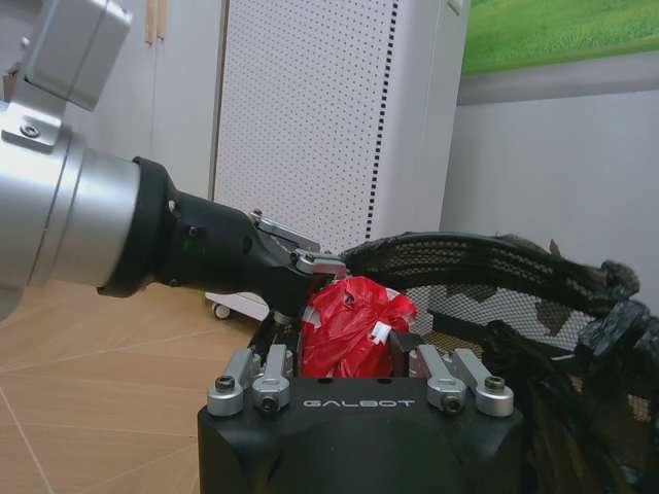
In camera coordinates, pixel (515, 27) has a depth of 1073 mm.
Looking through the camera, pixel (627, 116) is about 925 mm away.
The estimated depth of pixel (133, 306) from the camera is 1211 mm.
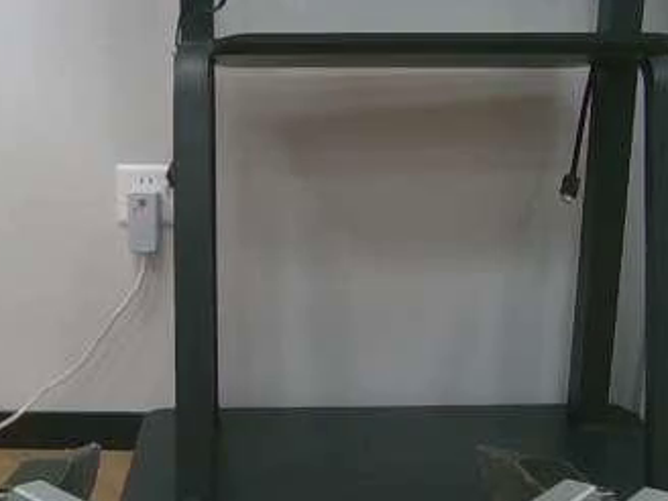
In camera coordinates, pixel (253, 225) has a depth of 1150 mm.
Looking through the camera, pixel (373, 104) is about 1130 mm away.
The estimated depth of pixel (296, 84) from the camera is 1117 mm.
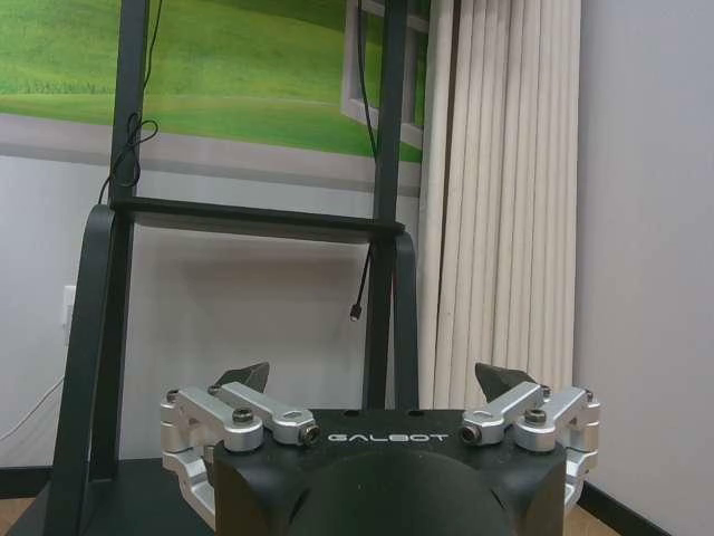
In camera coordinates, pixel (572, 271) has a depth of 1022 mm.
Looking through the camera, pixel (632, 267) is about 906 mm away.
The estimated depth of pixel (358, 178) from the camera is 1051 mm.
